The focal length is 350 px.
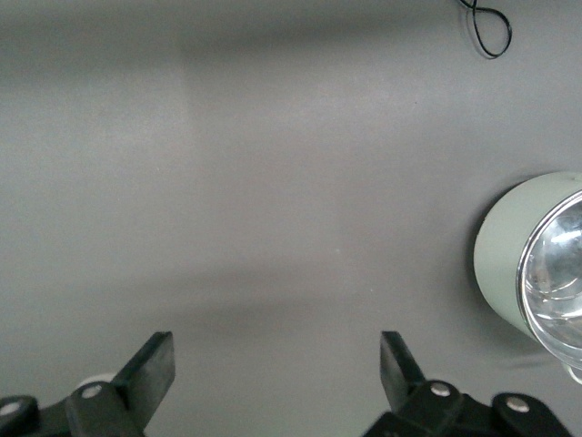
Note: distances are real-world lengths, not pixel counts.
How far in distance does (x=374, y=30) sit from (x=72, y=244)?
1.880 feet

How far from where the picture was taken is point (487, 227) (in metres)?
0.506

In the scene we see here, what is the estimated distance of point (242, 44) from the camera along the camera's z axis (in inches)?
20.10

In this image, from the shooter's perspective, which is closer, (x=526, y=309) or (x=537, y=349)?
(x=526, y=309)

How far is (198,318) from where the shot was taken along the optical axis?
583 millimetres

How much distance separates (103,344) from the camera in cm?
59.6

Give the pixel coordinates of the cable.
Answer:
(486, 28)

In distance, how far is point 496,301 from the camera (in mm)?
492

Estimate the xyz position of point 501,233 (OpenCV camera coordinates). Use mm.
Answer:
(280, 18, 470)

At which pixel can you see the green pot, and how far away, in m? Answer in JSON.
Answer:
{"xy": [517, 264], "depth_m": 0.423}

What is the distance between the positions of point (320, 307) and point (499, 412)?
48.8 cm

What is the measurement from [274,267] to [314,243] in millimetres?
75

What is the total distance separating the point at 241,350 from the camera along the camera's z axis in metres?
0.591

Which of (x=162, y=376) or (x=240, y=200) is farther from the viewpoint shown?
(x=240, y=200)

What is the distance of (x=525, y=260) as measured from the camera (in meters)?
0.414

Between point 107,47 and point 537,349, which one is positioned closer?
point 107,47

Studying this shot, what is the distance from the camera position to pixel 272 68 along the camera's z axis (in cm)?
51.5

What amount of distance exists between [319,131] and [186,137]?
0.662 ft

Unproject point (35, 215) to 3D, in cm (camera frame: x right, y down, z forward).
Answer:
(-41.5, -0.7, 56.1)
